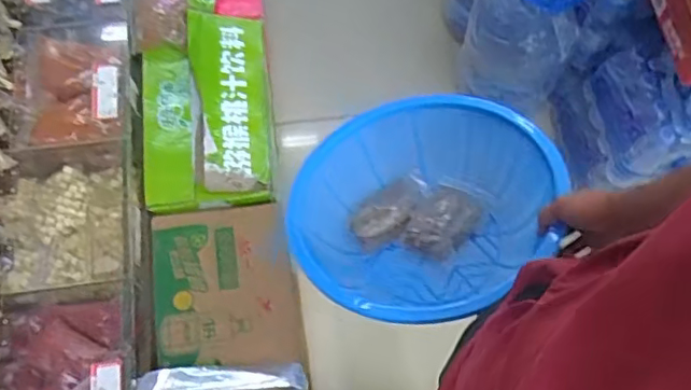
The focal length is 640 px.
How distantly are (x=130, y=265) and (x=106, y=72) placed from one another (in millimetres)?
278

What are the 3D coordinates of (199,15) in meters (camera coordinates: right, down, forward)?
(-0.223, -0.274, 0.978)

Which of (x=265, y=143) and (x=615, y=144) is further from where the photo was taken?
(x=615, y=144)

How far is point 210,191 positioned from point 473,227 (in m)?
0.369

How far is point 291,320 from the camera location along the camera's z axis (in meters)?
0.877

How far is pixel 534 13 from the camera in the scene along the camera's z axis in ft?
4.298

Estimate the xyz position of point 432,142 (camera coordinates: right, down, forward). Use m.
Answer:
(0.123, -0.074, 0.909)

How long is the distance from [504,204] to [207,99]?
0.459 meters

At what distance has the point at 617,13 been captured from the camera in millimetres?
1289

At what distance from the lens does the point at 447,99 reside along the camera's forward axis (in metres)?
0.882

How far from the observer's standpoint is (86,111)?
2.913 ft

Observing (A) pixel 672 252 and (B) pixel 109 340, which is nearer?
(A) pixel 672 252

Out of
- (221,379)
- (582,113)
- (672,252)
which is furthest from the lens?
(582,113)

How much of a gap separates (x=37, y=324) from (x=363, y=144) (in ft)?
1.648

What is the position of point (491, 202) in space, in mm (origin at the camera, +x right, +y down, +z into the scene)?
(202, 10, 890)

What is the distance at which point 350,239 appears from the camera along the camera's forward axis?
2.967 feet

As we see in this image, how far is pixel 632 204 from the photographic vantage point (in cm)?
62.5

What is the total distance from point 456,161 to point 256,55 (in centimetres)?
34.7

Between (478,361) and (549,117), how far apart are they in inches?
43.84

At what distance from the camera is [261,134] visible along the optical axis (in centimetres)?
94.8

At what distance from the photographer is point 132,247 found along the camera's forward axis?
865 mm

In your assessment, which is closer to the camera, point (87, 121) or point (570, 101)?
point (87, 121)

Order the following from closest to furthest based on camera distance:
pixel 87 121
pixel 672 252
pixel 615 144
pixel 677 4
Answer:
1. pixel 672 252
2. pixel 87 121
3. pixel 677 4
4. pixel 615 144
